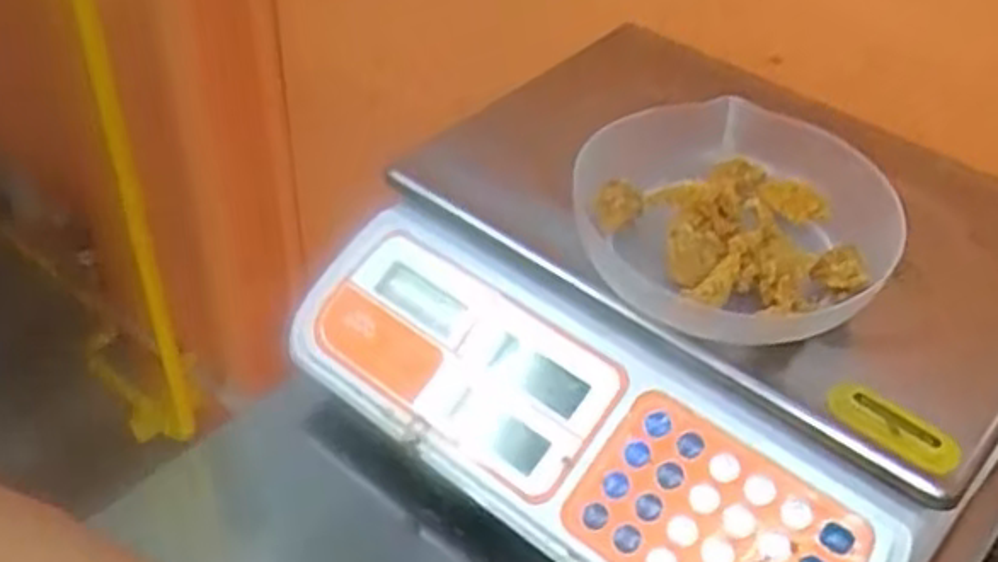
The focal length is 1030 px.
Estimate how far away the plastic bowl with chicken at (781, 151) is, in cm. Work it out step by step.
Endpoints: (575, 220), (907, 222)
Actual size ≈ 17.1 cm
Apparent size = √((907 - 575)² + (222 - 220)²) = 332 px
Distance = focal length · actual size / apparent size = 1030 · 17.1 / 332 = 53.1 cm
